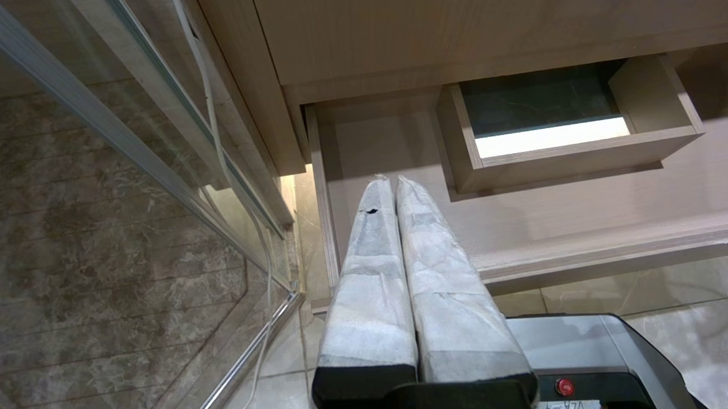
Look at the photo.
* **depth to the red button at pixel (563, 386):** 0.631 m
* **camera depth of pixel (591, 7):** 0.526 m
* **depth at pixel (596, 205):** 0.755 m
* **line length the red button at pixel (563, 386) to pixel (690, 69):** 0.737 m
